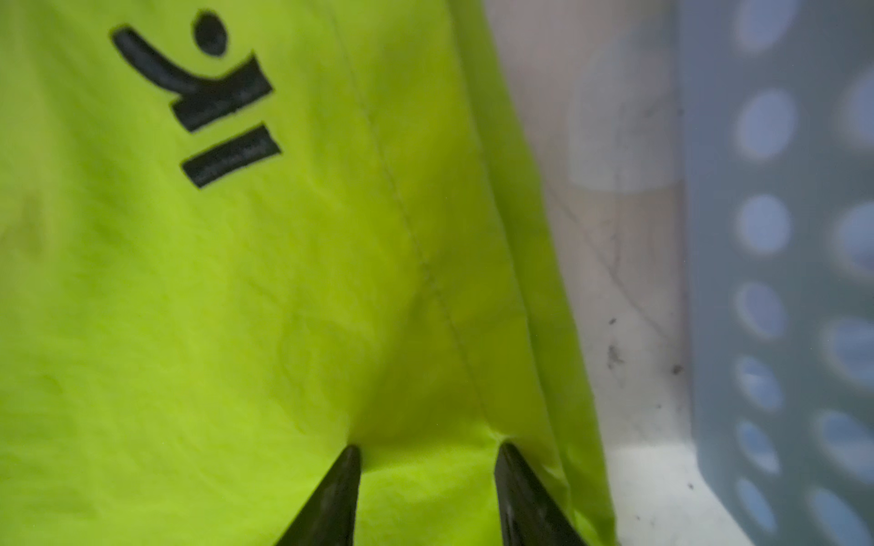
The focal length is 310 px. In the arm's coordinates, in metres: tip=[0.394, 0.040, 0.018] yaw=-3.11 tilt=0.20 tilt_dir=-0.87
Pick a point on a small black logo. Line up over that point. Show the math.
Small black logo: at (210, 97)
Spot straight below the gripper: (426, 462)
Gap right in the picture ≈ -0.049 m
Gap up in the picture ≈ 0.094 m
Picture right, in the arm's axes = (cos(yaw), sin(yaw)) = (cos(-3.11), sin(-3.11)) = (-1.000, -0.032)
Picture up, in the arm's axes = (-sin(yaw), cos(yaw)) = (0.032, -1.000)
Move = gap right × picture right + gap up × picture up = -0.049 × (-1.000, -0.032) + 0.094 × (0.032, -1.000) = (0.052, -0.092) m
Goal = tip + move = (0.394, 0.040) + (0.052, -0.092) = (0.446, -0.052) m
Distance to move = √(0.052² + (-0.092)²) = 0.106 m
Already lined up (within 0.02 m)? 0.106 ≥ 0.02, so no
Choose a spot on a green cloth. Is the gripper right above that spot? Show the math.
Green cloth: at (320, 304)
Spot straight below the gripper: (426, 462)
Gap right in the picture ≈ -0.029 m
Gap up in the picture ≈ 0.047 m
Picture right, in the arm's axes = (cos(yaw), sin(yaw)) = (cos(-3.11), sin(-3.11)) = (-1.000, -0.032)
Picture up, in the arm's axes = (-sin(yaw), cos(yaw)) = (0.032, -1.000)
Move = gap right × picture right + gap up × picture up = -0.029 × (-1.000, -0.032) + 0.047 × (0.032, -1.000) = (0.031, -0.046) m
Goal = tip + move = (0.394, 0.040) + (0.031, -0.046) = (0.425, -0.006) m
Distance to move = √(0.031² + (-0.046)²) = 0.055 m
Lined up (within 0.02 m)? 0.055 ≥ 0.02, so no
